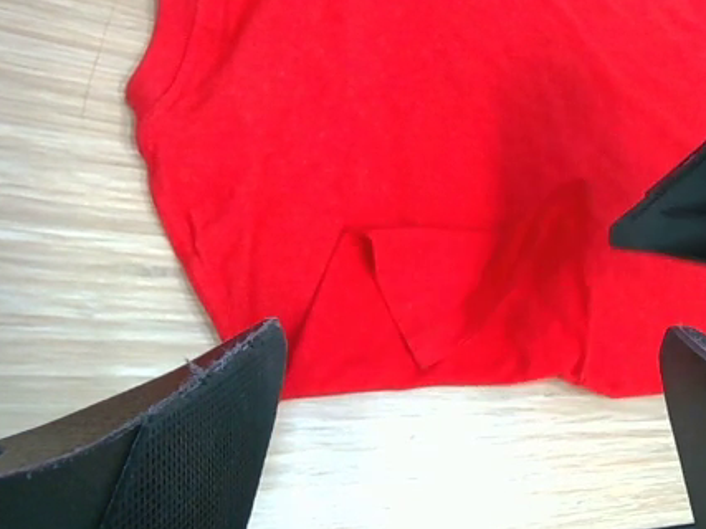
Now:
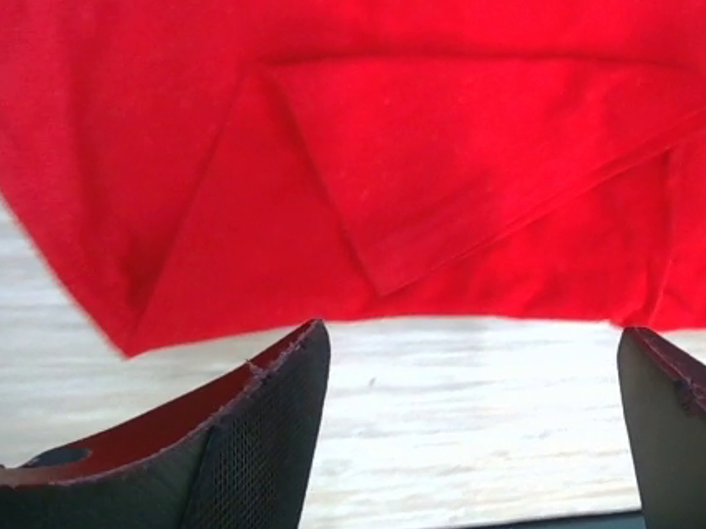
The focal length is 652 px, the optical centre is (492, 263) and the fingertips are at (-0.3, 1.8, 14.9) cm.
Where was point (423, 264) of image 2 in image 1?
[446, 347]
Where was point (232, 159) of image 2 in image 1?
[334, 284]
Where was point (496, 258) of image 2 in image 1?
[488, 343]
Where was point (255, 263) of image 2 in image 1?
[347, 348]
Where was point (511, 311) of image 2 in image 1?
[501, 380]
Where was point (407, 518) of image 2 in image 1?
out of view
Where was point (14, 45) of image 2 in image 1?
[223, 214]
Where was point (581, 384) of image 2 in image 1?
[544, 437]
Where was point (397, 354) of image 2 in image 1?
[431, 414]
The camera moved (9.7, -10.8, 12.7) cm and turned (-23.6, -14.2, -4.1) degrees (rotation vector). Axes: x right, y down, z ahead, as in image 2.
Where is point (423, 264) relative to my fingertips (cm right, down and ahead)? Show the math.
Same point in image 1: (446, 347)
Lens distortion: small
Corrected for the turn = (446, 347) rotated by (23.6, 14.2, 4.1) degrees = (616, 73)
Disparity in x = 616 − 423 = 193 px
Pixels from centre = 616 − 492 = 124 px
Depth = (focal length × move right − pixels from centre × move ahead) / disparity = (652 × 9.7 − 124 × 12.7) / 193 = (6324.4 − 1574.8) / 193 = 4749.6 / 193 = 24.6 cm
Right of the camera = (x − centre x) × depth / focal length = (423 − 492) × 24.6 / 652 = -2.6 cm
Down from the camera = (y − centre y) × depth / focal length = (264 − 263) × 24.6 / 652 = 0.0 cm
From the fingertips = (right, down, depth) − fingertips = (-2.6, 0.0, 24.6) − (-0.3, 1.8, 14.9) = (-2.3, -1.8, 9.7) cm
Between the fingers? no
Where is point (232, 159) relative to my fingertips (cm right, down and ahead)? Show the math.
Same point in image 1: (334, 284)
Lens distortion: small
Corrected for the turn = (334, 284) rotated by (23.6, 14.2, 4.1) degrees = (504, -1)
Disparity in x = 504 − 232 = 272 px
Pixels from centre = 504 − 492 = 12 px
Depth = (focal length × move right − pixels from centre × move ahead) / disparity = (652 × 9.7 − 12 × 12.7) / 272 = (6324.4 − 152.4) / 272 = 6172 / 272 = 22.7 cm
Right of the camera = (x − centre x) × depth / focal length = (232 − 492) × 22.7 / 652 = -9.1 cm
Down from the camera = (y − centre y) × depth / focal length = (159 − 263) × 22.7 / 652 = -3.6 cm
From the fingertips = (right, down, depth) − fingertips = (-9.1, -3.6, 22.7) − (-0.3, 1.8, 14.9) = (-8.8, -5.4, 7.8) cm
Between the fingers? no
